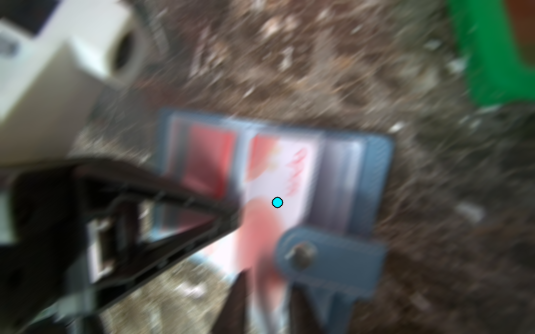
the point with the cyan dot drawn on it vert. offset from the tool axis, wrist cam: up by 28 mm
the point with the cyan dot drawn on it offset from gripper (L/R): right by 6 mm
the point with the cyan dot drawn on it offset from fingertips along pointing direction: 23 mm
